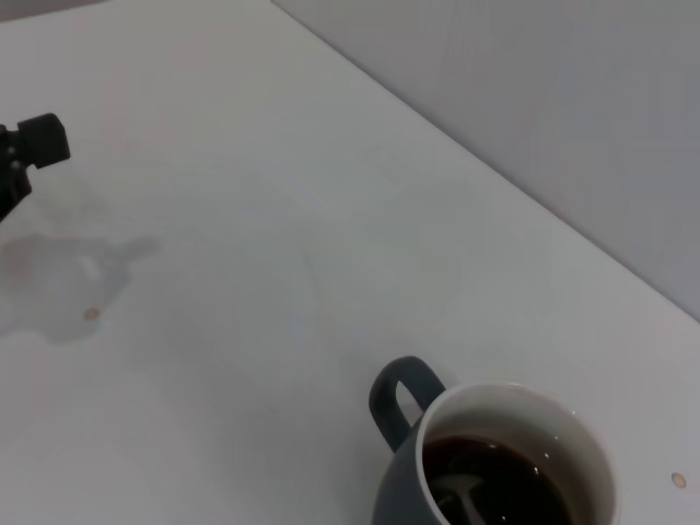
Operator: farther from camera: point x=11, y=501 than point x=291, y=417?
A. Yes
B. No
Robot: B
Operator: Is the blue spoon located at x=465, y=496 less than 40 cm out from the lens?
A. No
B. Yes
Robot: B
Operator: Depth reading at point x=311, y=463?
A. 33.0 cm
B. 15.6 cm
C. 22.7 cm
Robot: A
Operator: is point x=512, y=171 behind point x=295, y=404 depth-wise
A. Yes
B. No
Robot: A
Operator: Report the depth value at point x=479, y=24.
A. 30.0 cm
B. 47.4 cm
Robot: B
Operator: For this image, determine the depth of point x=198, y=228.
A. 9.0 cm
B. 19.7 cm
C. 94.9 cm
D. 43.2 cm
Robot: D
Operator: Point x=295, y=404 to the blue spoon located at x=465, y=496, how far?
A. 22.1 cm
B. 10.1 cm
C. 4.7 cm
Robot: B
